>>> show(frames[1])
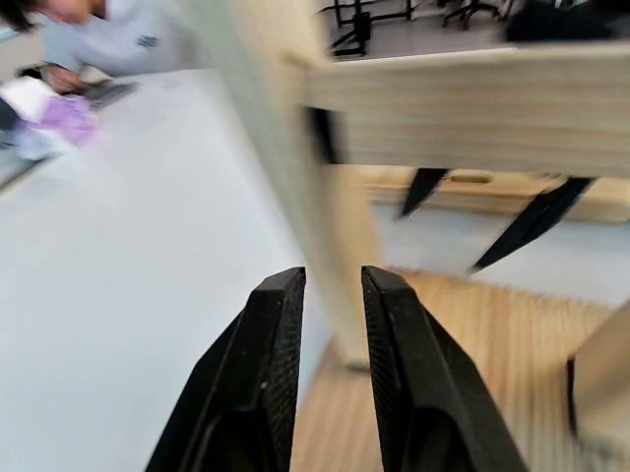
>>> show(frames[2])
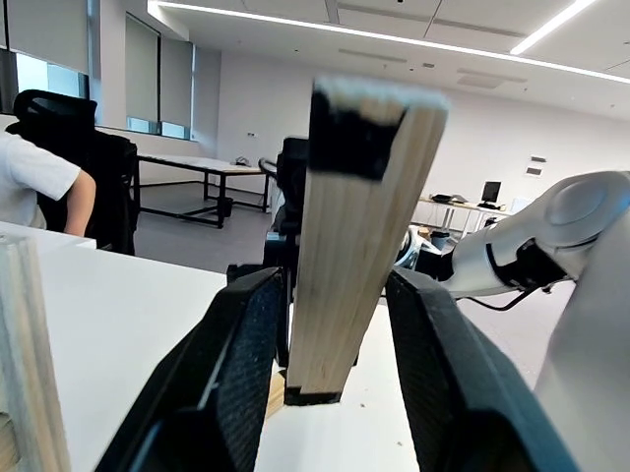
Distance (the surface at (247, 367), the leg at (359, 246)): 4.4 cm.
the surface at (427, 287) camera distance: 8.0 cm.
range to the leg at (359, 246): 8.7 cm.
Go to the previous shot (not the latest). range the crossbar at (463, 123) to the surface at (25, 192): 62.7 cm.
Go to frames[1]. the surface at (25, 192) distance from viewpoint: 45.6 cm.
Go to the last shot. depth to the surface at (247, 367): 6.7 cm.
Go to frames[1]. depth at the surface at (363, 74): 8.2 cm.
